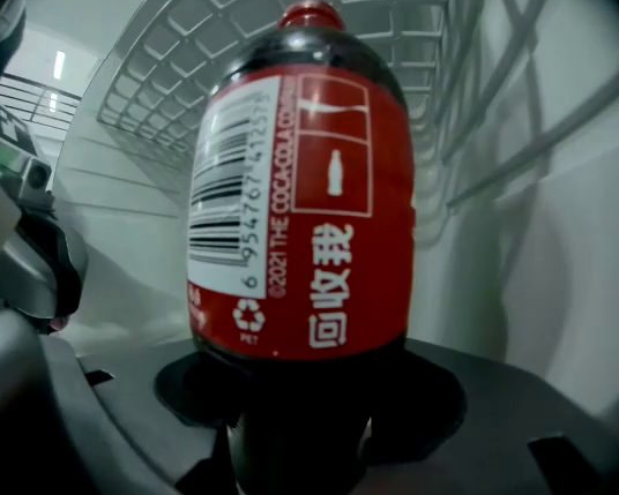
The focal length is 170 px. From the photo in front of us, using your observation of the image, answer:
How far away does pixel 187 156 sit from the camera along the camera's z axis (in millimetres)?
235

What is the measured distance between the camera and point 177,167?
226 millimetres

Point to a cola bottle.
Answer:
(306, 211)

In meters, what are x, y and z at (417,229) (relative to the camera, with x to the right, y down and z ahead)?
(0.101, -0.017, 0.148)

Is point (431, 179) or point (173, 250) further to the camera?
point (173, 250)

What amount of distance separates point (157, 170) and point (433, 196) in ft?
1.149

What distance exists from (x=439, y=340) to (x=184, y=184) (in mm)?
379

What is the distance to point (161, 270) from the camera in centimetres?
21.5

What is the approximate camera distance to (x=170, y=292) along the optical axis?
8.90 inches

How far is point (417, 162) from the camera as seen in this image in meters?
0.146

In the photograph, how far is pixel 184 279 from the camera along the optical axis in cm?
24.6

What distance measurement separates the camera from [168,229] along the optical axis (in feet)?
0.739

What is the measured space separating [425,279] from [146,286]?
342mm

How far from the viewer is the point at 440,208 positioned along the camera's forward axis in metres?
0.123

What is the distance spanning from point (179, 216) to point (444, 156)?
346mm

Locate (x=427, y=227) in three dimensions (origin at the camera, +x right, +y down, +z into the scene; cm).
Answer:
(10.6, -1.8, 13.8)
